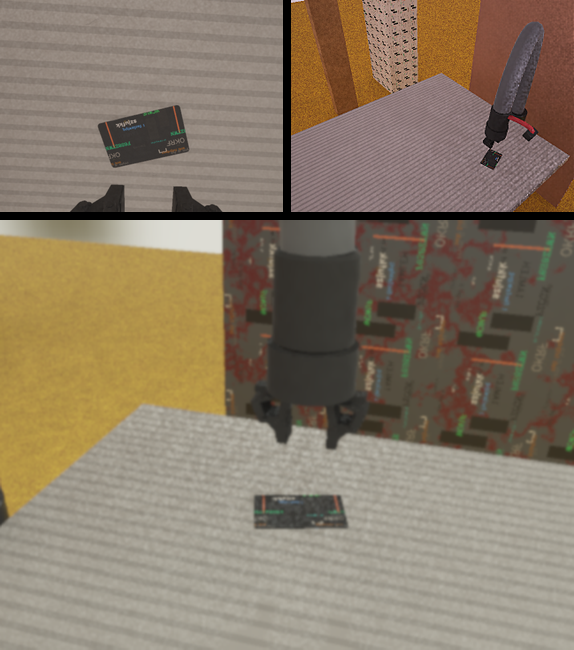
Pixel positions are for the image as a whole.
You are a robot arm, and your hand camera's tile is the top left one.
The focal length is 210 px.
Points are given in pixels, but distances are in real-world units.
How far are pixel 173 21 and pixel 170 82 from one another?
5.5cm

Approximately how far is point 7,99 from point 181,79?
0.565ft

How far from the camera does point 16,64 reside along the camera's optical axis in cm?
20.3

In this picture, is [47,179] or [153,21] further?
[47,179]

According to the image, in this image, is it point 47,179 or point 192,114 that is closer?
point 192,114

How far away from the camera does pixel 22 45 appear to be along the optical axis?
0.197 m

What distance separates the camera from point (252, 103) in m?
0.205

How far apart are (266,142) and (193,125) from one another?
0.265 feet

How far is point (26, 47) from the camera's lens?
7.78 inches

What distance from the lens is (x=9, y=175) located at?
24.3 centimetres

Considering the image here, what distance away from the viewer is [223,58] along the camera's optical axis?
0.192 m

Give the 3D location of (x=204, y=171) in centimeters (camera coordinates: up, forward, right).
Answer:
(-7.2, 23.1, 7.0)

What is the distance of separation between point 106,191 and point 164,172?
7.1 cm

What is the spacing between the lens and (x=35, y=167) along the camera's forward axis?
9.38 inches

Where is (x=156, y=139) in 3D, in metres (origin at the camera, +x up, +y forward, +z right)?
(-0.035, 0.220, 0.016)

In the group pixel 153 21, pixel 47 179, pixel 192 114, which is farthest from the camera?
pixel 47 179

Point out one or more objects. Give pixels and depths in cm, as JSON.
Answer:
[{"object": "card", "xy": [144, 136], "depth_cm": 22.0}]

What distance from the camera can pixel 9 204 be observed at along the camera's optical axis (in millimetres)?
255
